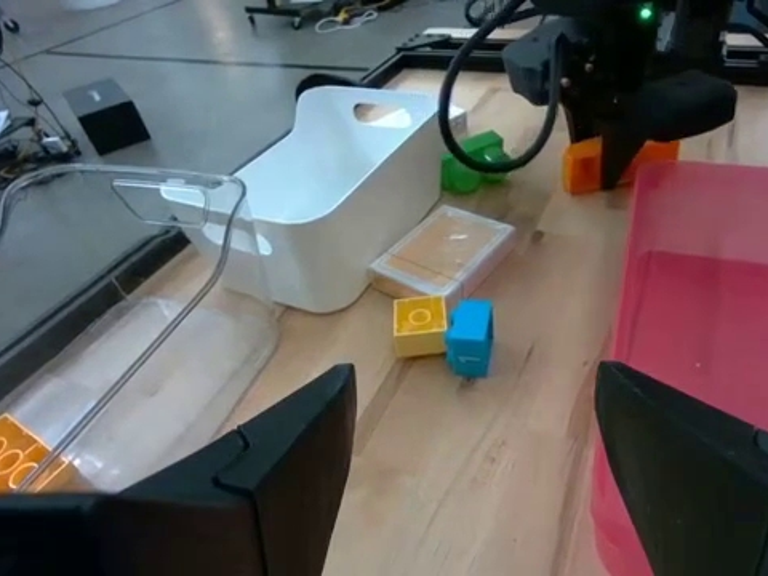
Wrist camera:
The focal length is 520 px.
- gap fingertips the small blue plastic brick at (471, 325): 18.2cm.
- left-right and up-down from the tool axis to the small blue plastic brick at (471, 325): 1.1cm to the right and 6.1cm down.
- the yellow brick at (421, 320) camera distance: 31.6cm.
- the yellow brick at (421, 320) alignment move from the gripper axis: 1.7cm to the left and 6.8cm down.
